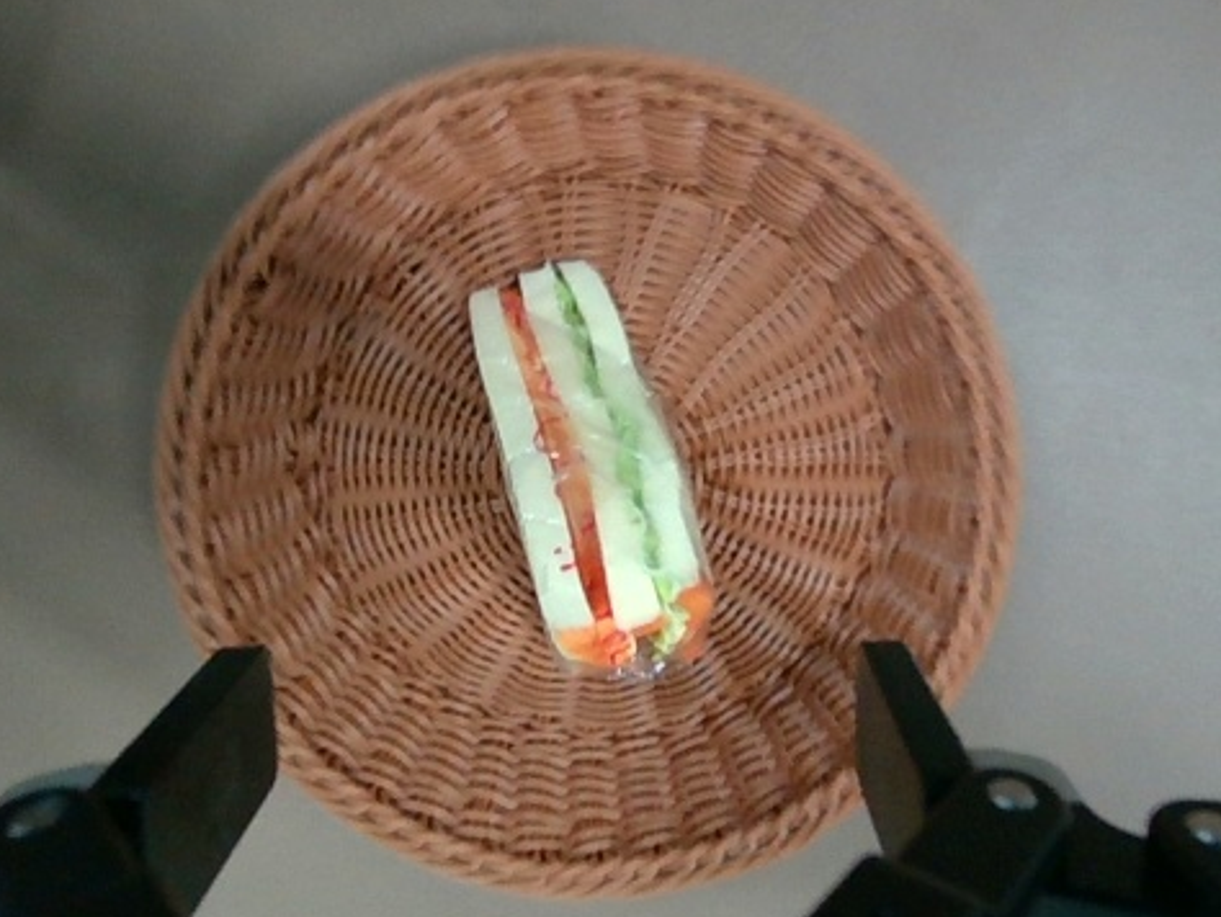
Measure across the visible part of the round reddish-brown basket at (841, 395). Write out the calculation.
Physical size: about 29.3 cm
Edges: (294, 775), (878, 160)
Size in the image = sqrt((878 - 294)^2 + (775 - 160)^2) = 848 px
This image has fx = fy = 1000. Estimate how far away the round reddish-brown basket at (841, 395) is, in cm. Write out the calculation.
Depth = focal length * physical size / size in the image = 1000 * 29.3 / 848 = 34.6 cm
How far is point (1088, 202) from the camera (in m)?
0.384
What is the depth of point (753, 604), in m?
0.384
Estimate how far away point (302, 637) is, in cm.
36.5
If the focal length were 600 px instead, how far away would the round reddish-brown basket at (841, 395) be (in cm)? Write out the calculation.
Depth = focal length * physical size / size in the image = 600 * 29.3 / 848 = 20.7 cm
